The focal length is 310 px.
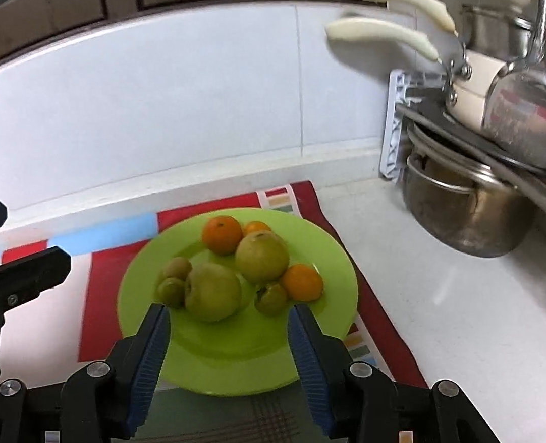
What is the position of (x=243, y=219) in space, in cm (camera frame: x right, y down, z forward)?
(-3.2, -0.2, 34.8)

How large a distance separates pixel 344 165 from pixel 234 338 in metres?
0.283

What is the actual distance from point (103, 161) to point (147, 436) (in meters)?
0.302

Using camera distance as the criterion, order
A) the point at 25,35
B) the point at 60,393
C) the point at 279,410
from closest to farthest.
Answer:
the point at 60,393
the point at 279,410
the point at 25,35

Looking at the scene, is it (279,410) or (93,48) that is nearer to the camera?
(279,410)

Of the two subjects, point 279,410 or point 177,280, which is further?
point 177,280

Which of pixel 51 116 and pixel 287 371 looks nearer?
pixel 287 371

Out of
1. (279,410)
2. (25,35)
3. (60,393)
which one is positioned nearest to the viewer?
(60,393)

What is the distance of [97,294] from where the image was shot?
0.928ft

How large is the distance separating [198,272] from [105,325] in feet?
0.374

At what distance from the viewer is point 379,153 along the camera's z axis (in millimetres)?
433

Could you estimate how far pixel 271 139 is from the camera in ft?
1.269

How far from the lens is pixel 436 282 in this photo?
29.3 centimetres

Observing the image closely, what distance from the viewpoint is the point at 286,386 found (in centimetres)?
21.4

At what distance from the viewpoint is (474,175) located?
10.32 inches

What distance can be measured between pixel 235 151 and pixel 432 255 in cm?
26.8

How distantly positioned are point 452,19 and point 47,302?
0.542 meters

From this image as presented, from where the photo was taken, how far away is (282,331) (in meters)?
0.249

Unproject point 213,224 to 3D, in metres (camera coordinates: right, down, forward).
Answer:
(-0.060, 0.003, 0.311)

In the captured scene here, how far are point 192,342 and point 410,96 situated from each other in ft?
1.257

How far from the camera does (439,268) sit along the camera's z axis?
308 millimetres

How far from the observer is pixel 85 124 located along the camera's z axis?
294 mm

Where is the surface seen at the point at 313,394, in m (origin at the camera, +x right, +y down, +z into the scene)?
(0.013, 0.051, 0.082)
